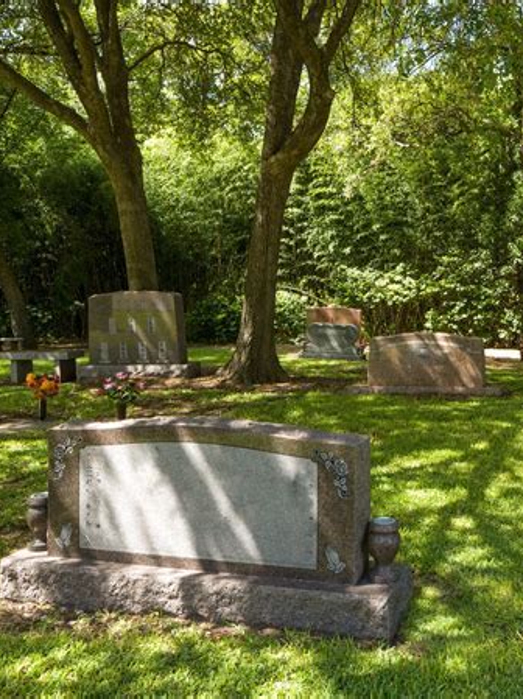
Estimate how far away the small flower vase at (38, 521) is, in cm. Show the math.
Edge pixels: (37, 492), (36, 551)
Physical size ≈ 31.7 cm
Apparent size = sqrt((37 - 36)^2 + (551 - 492)^2) = 59 px
Focal length ≈ 700 px
Distance from the camera = focal length * physical size / apparent size = 700 * 31.7 / 59 = 376.1 cm
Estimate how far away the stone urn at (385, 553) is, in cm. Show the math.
Edge pixels: (383, 516), (383, 583)
Physical size ≈ 31.7 cm
Apparent size = 583 - 516 = 67 px
Distance from the camera = focal length * physical size / apparent size = 700 * 31.7 / 67 = 331.2 cm
